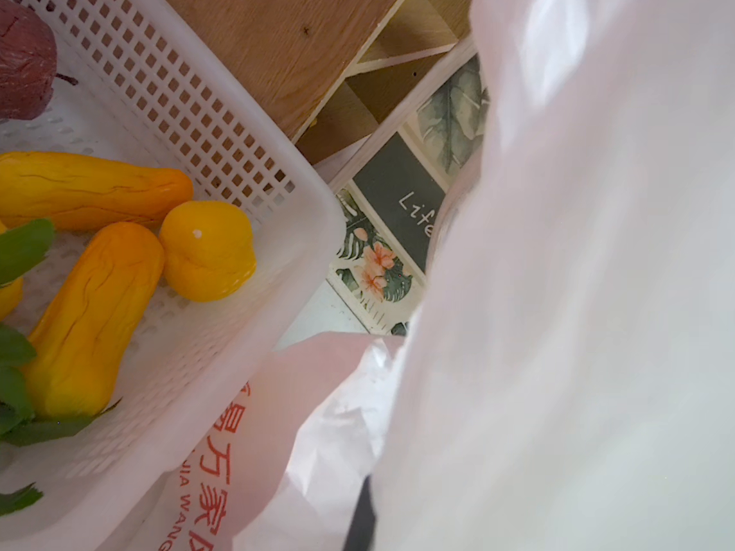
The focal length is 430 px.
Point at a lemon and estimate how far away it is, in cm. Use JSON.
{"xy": [207, 260], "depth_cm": 28.1}
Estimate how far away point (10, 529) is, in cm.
14.4
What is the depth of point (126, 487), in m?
0.157
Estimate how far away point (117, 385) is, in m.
0.251
